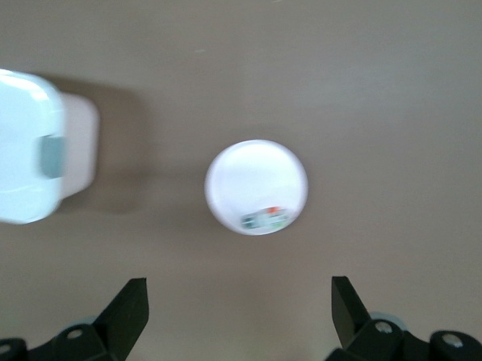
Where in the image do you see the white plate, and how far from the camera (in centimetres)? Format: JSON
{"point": [257, 184], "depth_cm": 60.9}
